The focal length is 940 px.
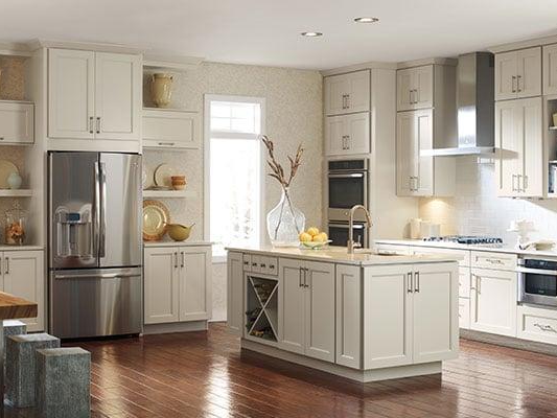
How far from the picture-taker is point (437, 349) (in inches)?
268

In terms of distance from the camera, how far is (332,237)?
33.8ft

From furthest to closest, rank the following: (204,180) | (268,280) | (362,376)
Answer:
(204,180) → (268,280) → (362,376)

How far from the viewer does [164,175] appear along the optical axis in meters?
9.45

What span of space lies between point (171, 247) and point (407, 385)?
10.6ft

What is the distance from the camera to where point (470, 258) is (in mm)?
8442

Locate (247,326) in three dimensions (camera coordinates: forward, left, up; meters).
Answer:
(7.91, 0.26, -0.99)

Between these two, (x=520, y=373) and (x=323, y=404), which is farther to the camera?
(x=520, y=373)

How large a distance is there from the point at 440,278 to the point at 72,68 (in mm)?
3833

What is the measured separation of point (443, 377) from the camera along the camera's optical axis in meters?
6.76

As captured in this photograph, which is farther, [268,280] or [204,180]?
[204,180]

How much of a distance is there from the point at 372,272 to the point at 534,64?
2.88m

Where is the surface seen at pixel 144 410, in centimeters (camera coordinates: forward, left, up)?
(575, 82, -123)

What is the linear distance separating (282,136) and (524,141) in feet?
9.30

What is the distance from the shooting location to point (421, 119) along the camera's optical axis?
952 centimetres

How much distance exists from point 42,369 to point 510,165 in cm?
481

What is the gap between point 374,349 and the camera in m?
6.50

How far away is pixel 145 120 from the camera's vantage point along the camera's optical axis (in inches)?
356

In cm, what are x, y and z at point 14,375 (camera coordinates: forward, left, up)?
(592, 166, -105)

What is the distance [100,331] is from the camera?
27.9 feet

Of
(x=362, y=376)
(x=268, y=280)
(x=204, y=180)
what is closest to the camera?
(x=362, y=376)

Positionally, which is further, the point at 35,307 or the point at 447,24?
the point at 447,24

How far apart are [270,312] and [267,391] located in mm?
1366
